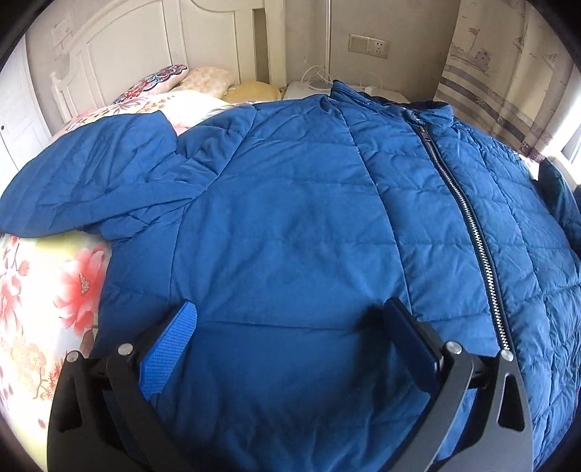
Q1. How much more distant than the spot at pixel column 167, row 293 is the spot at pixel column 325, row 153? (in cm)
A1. 7.2 cm.

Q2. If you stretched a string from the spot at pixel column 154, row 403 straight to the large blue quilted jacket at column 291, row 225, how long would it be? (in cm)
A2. 12.8 cm.

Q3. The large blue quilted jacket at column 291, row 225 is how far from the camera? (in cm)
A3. 13.5 cm.

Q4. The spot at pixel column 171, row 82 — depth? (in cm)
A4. 54.3 cm.

